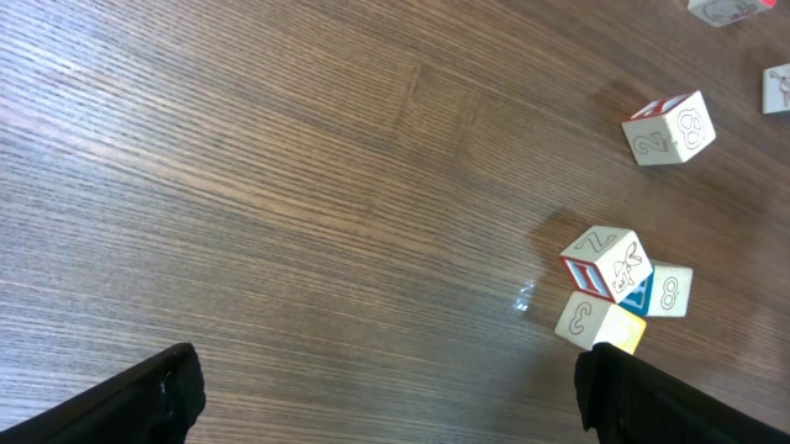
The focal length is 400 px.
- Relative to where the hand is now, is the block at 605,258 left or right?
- right
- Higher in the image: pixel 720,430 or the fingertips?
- the fingertips
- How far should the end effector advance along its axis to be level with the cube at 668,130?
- 14.7 cm
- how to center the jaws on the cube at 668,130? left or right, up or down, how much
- 14.9 cm right, 2.3 cm up
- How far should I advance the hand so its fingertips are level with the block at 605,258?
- 11.1 cm
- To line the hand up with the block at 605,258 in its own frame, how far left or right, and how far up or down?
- 11.1 cm right, 3.7 cm down
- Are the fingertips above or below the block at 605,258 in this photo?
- below
